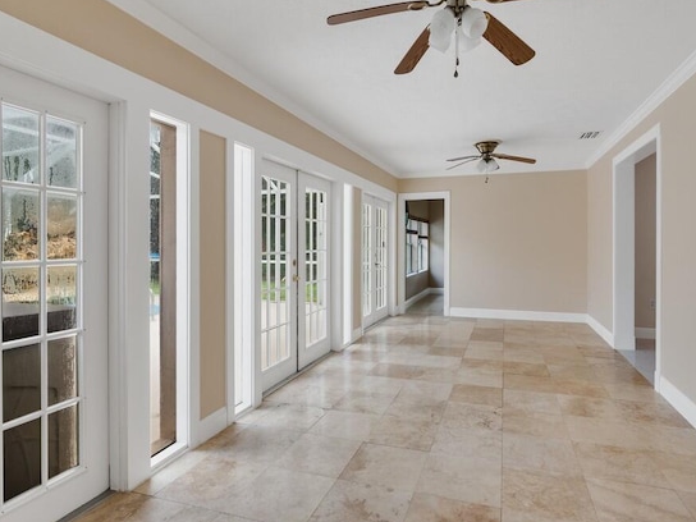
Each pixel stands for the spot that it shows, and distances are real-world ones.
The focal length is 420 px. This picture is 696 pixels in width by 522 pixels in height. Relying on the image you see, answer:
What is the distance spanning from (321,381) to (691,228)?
3218 mm

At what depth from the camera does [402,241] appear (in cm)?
749

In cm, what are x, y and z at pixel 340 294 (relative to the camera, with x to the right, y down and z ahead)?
(-7, 41, 506)

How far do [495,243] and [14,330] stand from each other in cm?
655

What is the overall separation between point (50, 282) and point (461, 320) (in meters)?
5.96

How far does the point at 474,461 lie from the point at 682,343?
1982mm

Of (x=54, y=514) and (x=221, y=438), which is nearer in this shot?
(x=54, y=514)

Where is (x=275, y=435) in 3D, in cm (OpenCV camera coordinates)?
(-48, 118, 288)

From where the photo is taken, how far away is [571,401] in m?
3.34

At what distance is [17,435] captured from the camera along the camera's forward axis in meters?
1.90

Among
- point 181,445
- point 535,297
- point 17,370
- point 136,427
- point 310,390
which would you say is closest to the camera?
point 17,370

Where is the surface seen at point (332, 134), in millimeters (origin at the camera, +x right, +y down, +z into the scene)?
(-169, -1406, 4643)

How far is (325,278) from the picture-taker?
4.83 m

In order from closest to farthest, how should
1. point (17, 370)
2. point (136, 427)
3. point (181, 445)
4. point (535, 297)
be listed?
point (17, 370), point (136, 427), point (181, 445), point (535, 297)

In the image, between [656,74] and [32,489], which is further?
[656,74]

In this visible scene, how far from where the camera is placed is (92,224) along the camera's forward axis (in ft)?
7.00

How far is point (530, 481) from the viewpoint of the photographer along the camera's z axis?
224 cm

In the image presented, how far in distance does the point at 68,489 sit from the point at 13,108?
174cm

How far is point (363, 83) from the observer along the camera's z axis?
3.32 meters

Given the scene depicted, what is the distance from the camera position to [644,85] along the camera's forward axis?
3.25 m

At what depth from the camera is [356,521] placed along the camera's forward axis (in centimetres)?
198

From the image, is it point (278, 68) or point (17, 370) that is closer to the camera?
point (17, 370)

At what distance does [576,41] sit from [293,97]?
221cm
